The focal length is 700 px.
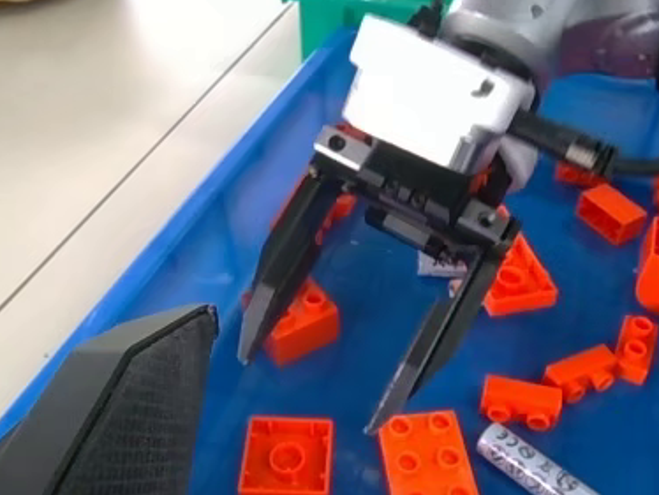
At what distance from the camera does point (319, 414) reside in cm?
26.5

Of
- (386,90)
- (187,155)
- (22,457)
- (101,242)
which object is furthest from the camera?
(187,155)

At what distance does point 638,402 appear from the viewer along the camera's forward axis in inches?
10.45

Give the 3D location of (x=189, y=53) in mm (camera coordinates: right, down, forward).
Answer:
(-98, -136, 507)

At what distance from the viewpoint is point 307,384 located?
0.904ft

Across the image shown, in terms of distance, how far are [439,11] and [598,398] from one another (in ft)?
0.529

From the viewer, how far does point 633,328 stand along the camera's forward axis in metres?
0.280

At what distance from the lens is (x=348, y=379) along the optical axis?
0.277 meters

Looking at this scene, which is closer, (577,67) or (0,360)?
(577,67)

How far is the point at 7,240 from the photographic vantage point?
35.6cm

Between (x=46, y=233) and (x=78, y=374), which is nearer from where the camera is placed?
(x=78, y=374)

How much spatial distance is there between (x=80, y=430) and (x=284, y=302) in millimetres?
209

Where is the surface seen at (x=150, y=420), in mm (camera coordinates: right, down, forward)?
(-20, 19, 78)

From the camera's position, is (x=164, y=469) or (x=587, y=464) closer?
(x=164, y=469)

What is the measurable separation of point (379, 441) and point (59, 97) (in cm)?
32.3

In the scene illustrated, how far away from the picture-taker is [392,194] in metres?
0.240

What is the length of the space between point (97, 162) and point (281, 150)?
0.424ft

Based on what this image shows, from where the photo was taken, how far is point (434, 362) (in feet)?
0.798

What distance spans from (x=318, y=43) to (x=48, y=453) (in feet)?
1.297

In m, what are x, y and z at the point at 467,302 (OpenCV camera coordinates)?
(0.048, 0.019, 0.239)

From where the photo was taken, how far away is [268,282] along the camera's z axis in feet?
0.858

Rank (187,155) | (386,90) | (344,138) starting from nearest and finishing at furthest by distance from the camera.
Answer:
(386,90) → (344,138) → (187,155)

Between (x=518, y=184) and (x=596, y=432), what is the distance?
100mm
